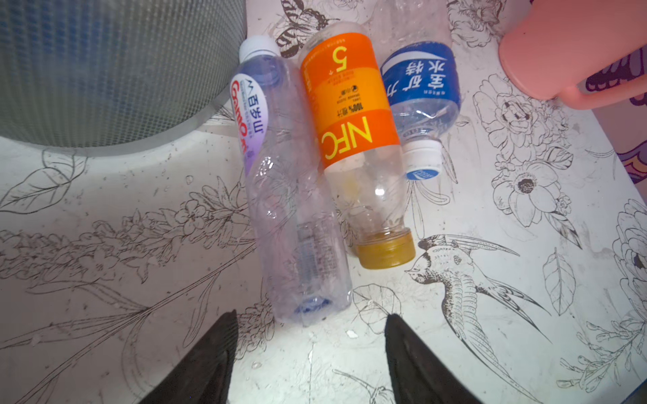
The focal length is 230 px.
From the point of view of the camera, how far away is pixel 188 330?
0.148m

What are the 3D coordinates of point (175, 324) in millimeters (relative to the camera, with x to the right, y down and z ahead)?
(-89, 77, 148)

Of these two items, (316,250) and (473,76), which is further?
(473,76)

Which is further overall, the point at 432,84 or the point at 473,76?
the point at 473,76

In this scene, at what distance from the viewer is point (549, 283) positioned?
221mm

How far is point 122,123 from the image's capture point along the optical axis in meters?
0.139

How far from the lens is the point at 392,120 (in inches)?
6.09

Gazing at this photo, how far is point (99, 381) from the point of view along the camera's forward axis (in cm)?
13.3

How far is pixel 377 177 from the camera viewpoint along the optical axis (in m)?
0.152

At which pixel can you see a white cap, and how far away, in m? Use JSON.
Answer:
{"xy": [423, 157], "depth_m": 0.168}

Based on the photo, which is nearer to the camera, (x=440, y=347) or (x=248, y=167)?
(x=248, y=167)

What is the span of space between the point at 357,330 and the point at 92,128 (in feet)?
0.703

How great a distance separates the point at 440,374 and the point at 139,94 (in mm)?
177

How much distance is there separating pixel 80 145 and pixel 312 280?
0.563ft

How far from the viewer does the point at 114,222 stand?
153mm

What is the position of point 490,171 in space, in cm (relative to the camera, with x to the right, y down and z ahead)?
(18.8, -2.7, 23.8)

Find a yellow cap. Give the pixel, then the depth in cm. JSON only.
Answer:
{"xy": [386, 250], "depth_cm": 14.9}

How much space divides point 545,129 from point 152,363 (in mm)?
438

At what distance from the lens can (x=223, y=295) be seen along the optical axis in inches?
6.20
